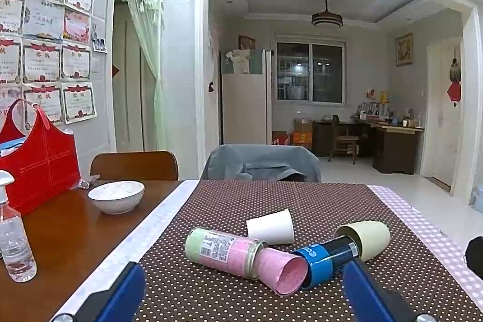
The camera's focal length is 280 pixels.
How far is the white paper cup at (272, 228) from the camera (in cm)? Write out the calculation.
Real size ≈ 8.7 cm
Edges: (248, 232), (292, 225)
Apparent size = √((292 - 248)² + (232 - 225)²) = 45 px
Distance from the camera = focal length × real size / apparent size = 280 × 8.7 / 45 = 54.1 cm
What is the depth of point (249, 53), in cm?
365.9
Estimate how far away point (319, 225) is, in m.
0.639
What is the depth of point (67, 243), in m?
0.540
